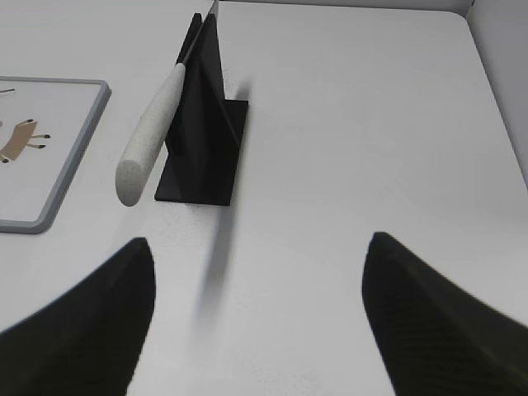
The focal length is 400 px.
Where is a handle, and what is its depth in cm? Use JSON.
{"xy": [153, 133], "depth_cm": 27.4}
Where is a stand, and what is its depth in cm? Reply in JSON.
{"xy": [202, 148], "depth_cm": 40.3}
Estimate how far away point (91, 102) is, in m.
0.499
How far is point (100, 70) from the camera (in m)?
0.547
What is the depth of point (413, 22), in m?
0.612
